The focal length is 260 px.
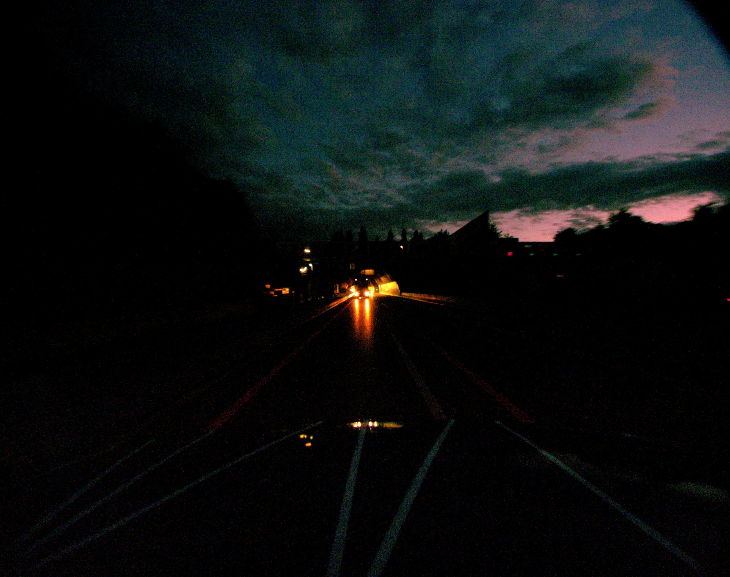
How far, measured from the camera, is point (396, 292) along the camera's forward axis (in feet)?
171

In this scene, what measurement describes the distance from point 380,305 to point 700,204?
176 ft

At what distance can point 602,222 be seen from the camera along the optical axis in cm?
4860

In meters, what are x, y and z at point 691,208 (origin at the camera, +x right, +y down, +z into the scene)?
(45.89, -11.61, 36.17)

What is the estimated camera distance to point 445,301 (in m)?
20.1

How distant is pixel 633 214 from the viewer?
4646cm

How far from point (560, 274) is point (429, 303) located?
11.2 meters

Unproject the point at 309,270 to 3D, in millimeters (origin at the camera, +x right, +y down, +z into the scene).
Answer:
(-10081, -3657, 44967)

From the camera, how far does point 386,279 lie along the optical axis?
225 feet

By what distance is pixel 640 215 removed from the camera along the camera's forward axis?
46940mm

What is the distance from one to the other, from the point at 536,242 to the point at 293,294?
37445mm

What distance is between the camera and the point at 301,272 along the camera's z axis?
4745 centimetres

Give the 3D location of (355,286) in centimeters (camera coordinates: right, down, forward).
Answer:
(-193, -93, 4529)

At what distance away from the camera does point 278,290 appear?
813 inches
